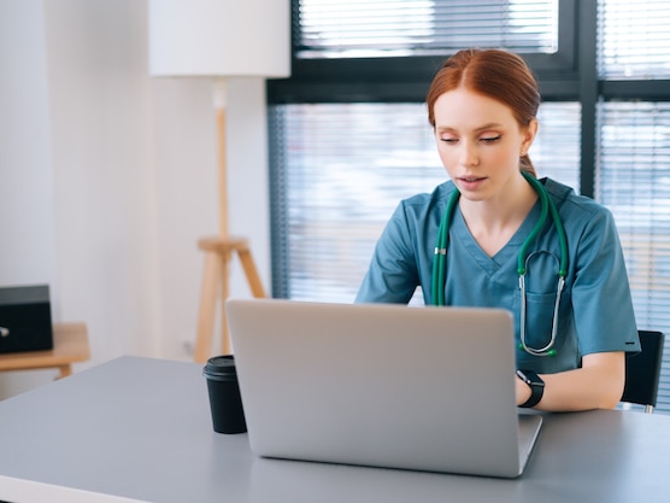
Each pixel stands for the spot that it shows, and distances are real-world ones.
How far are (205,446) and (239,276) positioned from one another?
1950 mm

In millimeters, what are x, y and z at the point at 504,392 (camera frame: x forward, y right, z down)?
(1216, 204, 170)

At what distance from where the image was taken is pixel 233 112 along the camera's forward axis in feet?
10.7

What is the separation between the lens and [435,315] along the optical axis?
1.19 metres

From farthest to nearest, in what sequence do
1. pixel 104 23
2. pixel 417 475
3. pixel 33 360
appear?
pixel 104 23
pixel 33 360
pixel 417 475

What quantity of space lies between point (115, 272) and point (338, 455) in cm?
200

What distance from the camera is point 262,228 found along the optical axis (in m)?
3.32

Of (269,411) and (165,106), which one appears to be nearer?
(269,411)

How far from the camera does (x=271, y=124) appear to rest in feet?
10.8

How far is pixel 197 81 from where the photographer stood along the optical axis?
3.29 meters

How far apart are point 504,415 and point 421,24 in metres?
2.03

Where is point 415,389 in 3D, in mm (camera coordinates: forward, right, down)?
(1239, 99, 169)

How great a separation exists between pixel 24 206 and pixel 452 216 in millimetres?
1526

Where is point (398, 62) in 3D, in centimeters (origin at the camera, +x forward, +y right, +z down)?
(308, 19, -58)

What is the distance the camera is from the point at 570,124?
2.94m

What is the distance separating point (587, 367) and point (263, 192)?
183 cm

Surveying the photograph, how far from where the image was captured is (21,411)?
5.22 feet

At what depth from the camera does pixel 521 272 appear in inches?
68.8

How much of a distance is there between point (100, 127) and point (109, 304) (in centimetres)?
56

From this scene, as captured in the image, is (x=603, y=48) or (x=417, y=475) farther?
(x=603, y=48)

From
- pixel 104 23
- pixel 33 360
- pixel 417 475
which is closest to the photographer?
pixel 417 475

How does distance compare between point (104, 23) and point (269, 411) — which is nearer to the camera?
point (269, 411)

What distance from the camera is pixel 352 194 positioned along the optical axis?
10.6ft
